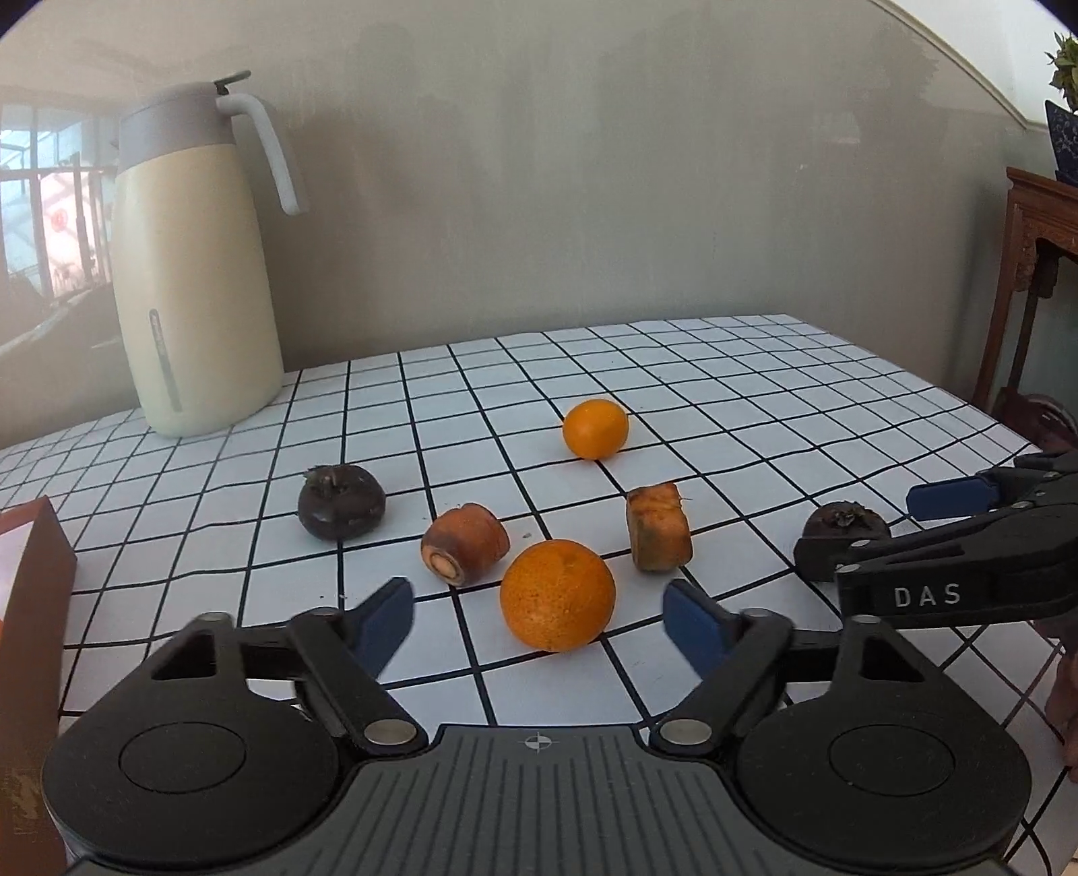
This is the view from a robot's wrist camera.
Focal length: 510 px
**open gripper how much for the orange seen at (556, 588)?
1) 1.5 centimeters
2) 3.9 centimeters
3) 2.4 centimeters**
2

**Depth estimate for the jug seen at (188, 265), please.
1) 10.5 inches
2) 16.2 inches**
1

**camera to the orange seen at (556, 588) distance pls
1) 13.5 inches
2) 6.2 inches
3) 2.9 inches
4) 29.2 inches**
2

